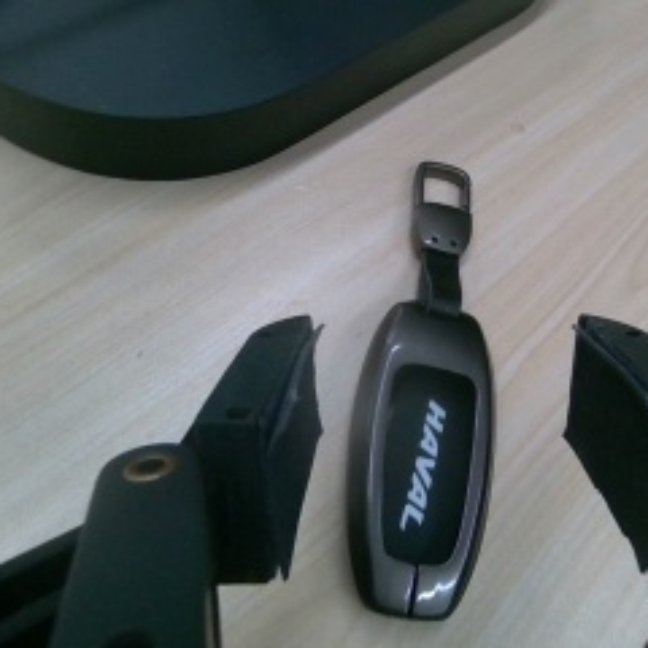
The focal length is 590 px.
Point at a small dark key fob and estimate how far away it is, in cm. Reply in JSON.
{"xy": [422, 411], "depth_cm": 16.4}
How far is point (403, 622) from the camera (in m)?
0.157
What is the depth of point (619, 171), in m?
0.249
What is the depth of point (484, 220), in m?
0.220
